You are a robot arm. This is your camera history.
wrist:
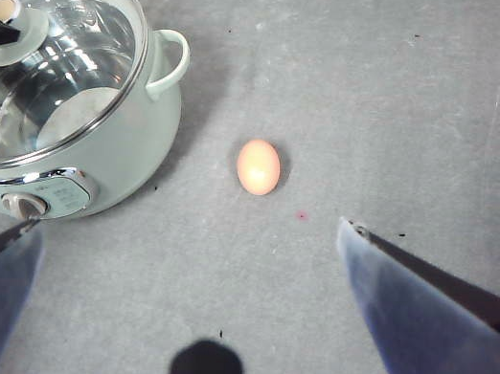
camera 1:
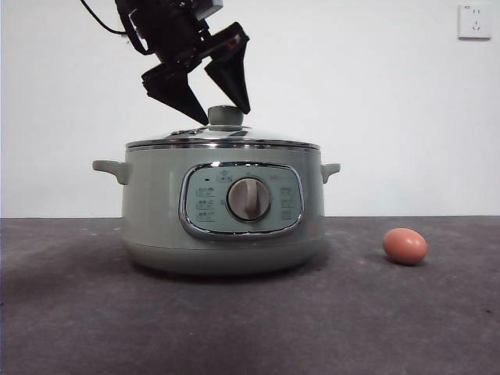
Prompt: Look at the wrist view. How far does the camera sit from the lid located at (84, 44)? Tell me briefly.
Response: Around 480 mm.

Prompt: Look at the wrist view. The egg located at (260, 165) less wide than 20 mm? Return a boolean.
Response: False

